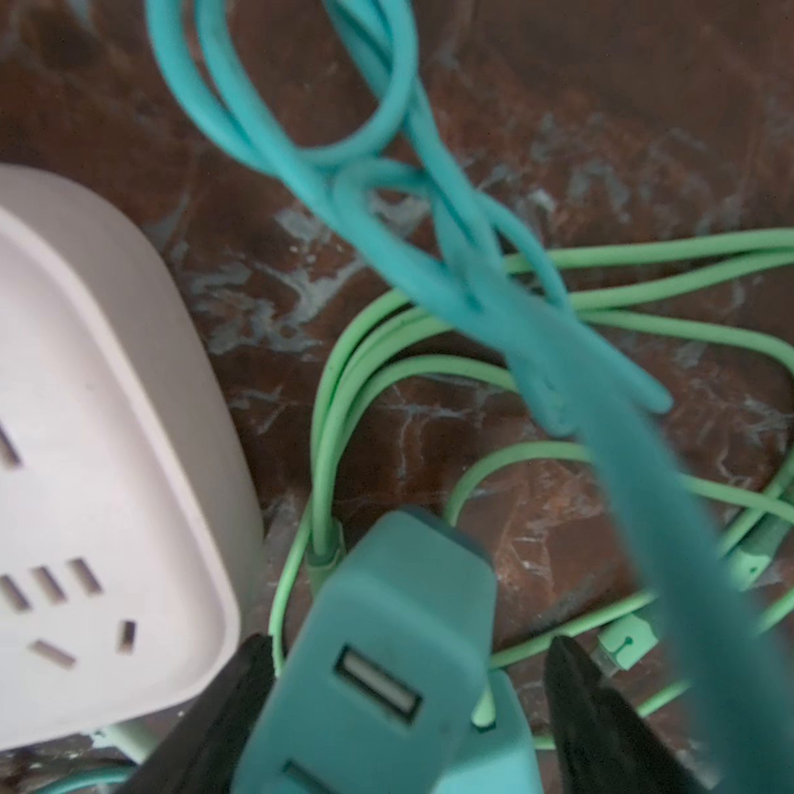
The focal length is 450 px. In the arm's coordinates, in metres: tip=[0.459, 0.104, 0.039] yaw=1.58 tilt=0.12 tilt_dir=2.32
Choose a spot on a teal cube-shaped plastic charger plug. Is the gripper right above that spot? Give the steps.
Teal cube-shaped plastic charger plug: at (382, 682)
Spot straight below the gripper: (389, 558)
Offset right in the image ≈ -0.005 m
Offset up in the image ≈ 0.025 m, after correcting for the viewing angle (in raw pixels, the point is below the landing spot)
Image right, in the arm's axes = (cos(yaw), sin(yaw)) = (cos(1.58), sin(1.58)) = (-0.009, 1.000)
Image up, in the arm's axes = (-sin(yaw), cos(yaw)) = (-1.000, -0.009)
Move = offset right × image right + offset up × image up = -0.005 × (-0.009, 1.000) + 0.025 × (-1.000, -0.009) = (-0.025, -0.005) m
New position = tip + move = (0.459, 0.104) + (-0.025, -0.005) = (0.434, 0.099) m
Distance to move = √((-0.025)² + (-0.005)²) = 0.025 m
Lined up (within 0.02 m)? 0.025 ≥ 0.02, so no
